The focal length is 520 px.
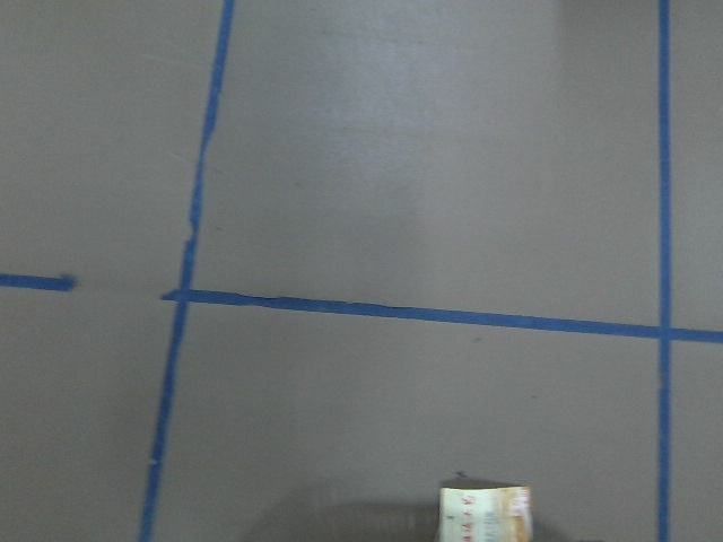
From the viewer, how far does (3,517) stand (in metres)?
0.391

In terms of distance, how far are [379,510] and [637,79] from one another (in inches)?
17.24

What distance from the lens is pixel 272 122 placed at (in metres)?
0.450

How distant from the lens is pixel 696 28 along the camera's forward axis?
0.486 m

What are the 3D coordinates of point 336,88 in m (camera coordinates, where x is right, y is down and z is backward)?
(-0.024, -0.159, -0.458)

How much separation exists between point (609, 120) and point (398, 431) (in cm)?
33.0

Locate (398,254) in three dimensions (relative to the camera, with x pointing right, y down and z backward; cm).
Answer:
(3.0, -1.2, -43.8)

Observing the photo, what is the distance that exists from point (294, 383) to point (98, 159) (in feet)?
0.815

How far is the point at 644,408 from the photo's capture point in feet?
1.408

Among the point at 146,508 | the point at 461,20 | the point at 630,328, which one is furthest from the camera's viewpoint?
the point at 461,20

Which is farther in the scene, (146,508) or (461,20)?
(461,20)

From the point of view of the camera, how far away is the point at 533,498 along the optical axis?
413 millimetres

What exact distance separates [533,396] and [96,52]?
0.473 metres

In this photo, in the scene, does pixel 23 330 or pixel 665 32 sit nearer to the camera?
pixel 23 330

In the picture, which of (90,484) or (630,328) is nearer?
(90,484)

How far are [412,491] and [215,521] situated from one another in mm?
153

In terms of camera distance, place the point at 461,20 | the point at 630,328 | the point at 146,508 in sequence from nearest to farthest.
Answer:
the point at 146,508 < the point at 630,328 < the point at 461,20

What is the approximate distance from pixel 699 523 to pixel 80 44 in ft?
2.146

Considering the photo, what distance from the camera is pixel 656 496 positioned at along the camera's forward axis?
41.9cm

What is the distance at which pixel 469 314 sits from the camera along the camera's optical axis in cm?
43.4

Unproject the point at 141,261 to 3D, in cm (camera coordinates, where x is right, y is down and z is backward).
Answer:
(-18.1, -0.6, -42.7)

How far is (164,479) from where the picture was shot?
402 mm

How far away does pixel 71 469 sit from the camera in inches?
15.73
